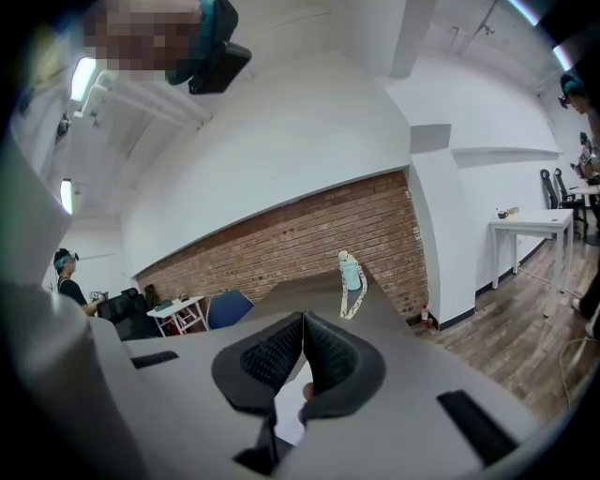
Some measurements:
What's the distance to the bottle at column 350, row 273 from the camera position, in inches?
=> approximately 30.5 in
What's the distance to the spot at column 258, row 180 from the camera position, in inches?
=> approximately 48.8 in
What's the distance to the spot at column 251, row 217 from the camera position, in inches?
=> approximately 57.3 in
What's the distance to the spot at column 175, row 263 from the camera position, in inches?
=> approximately 75.1 in
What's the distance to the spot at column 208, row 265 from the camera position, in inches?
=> approximately 66.6 in
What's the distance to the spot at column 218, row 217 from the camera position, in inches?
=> approximately 54.6 in
